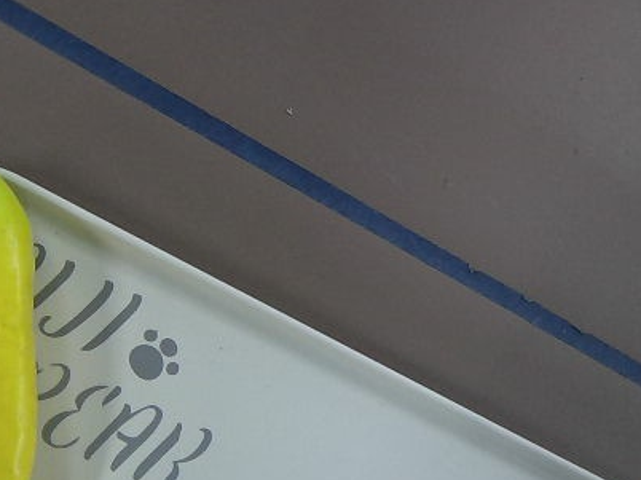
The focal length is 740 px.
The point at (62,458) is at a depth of 292 millimetres.
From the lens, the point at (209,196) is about 312 millimetres away.
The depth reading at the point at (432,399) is 322 millimetres.
